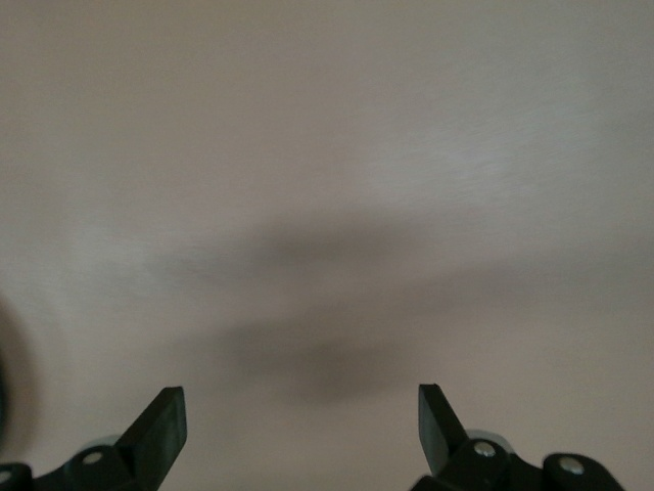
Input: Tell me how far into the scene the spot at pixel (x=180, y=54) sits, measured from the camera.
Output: roughly 259 millimetres
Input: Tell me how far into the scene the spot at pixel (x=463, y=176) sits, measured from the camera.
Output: roughly 238 millimetres
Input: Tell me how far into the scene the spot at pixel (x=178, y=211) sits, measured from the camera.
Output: roughly 272 millimetres
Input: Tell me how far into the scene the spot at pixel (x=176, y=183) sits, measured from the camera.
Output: roughly 270 millimetres
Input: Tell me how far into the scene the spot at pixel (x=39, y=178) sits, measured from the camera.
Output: roughly 288 millimetres
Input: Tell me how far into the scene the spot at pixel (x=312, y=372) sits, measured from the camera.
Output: roughly 269 millimetres
